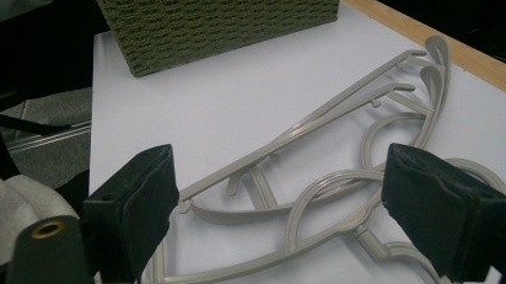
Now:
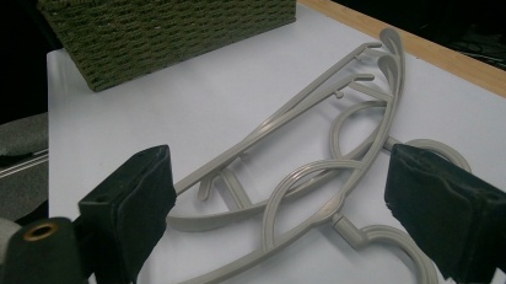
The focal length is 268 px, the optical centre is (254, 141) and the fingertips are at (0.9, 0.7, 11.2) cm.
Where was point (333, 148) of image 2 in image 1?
[364, 157]
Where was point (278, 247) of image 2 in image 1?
[300, 251]
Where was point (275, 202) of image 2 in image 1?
[301, 206]
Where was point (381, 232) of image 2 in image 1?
[404, 250]
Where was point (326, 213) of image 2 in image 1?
[350, 223]
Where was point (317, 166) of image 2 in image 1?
[345, 175]
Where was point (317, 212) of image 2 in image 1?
[342, 221]
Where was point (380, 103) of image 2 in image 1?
[417, 116]
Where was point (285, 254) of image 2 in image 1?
[306, 258]
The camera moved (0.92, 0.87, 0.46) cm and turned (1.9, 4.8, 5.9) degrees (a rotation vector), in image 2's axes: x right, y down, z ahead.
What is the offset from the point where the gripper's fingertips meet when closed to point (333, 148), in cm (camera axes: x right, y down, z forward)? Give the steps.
Same point in image 1: (364, 157)
Lens distortion: small
Corrected for the turn = (364, 157) rotated by (-1.9, -4.8, -5.9) degrees = (340, 155)
Parallax in x = 340 - 333 = 7 px, too small to triangulate
Estimated depth ≈ 27.5 cm
Right of the camera = (x - centre x) × depth / focal length = (333 - 254) × 27.5 / 268 = 8.1 cm
Down from the camera = (y - centre y) × depth / focal length = (148 - 141) × 27.5 / 268 = 0.7 cm
From the fingertips = (right, down, depth) - fingertips = (8.1, 0.7, 27.5) - (0.9, 0.7, 11.2) = (7.2, 0.0, 16.3) cm
Between the fingers? no
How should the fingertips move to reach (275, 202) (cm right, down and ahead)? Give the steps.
Same point in image 1: (301, 206)
Lens distortion: small
Corrected for the turn = (301, 206) rotated by (-1.9, -4.8, -5.9) degrees = (285, 211)
Parallax in x = 285 - 275 = 10 px
Pixels from centre = 285 - 254 = 31 px
Depth = (focal length × move right - pixels from centre × move ahead) / parallax = (268 × 0.92 - 31 × 0.46) / 10 = (246.56 - 14.26) / 10 = 232.3 / 10 = 23.2 cm
Right of the camera = (x - centre x) × depth / focal length = (275 - 254) × 23.2 / 268 = 1.8 cm
Down from the camera = (y - centre y) × depth / focal length = (202 - 141) × 23.2 / 268 = 5.3 cm
From the fingertips = (right, down, depth) - fingertips = (1.8, 5.3, 23.2) - (0.9, 0.7, 11.2) = (0.9, 4.6, 12.0) cm
Between the fingers? no
